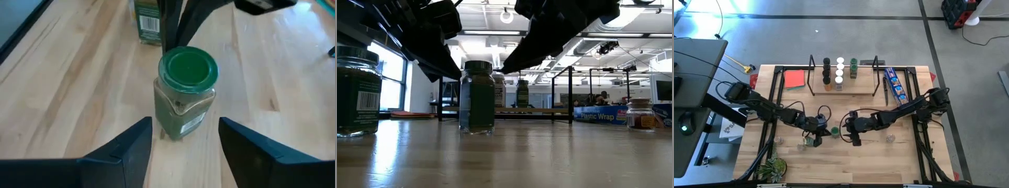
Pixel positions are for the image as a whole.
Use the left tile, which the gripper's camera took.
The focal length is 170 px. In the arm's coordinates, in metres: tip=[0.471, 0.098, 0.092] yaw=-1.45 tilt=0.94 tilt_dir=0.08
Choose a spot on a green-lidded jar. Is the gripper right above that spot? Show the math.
Green-lidded jar: at (187, 94)
Spot straight below the gripper: (175, 158)
Error right in the picture ≈ 0.000 m
Error up in the picture ≈ 0.018 m
Picture right, in the arm's axes = (cos(yaw), sin(yaw)) = (cos(-1.45), sin(-1.45)) = (0.121, -0.993)
Picture up, in the arm's axes = (-sin(yaw), cos(yaw)) = (0.993, 0.121)
Move = error right × picture right + error up × picture up = 0.000 × (0.121, -0.993) + 0.018 × (0.993, 0.121) = (0.018, 0.002) m
Goal = tip + move = (0.471, 0.098) + (0.018, 0.002) = (0.489, 0.100) m
Length of the move = √(0.018² + 0.002²) = 0.018 m
Lined up (within 0.02 m)? 0.018 < 0.02, so yes
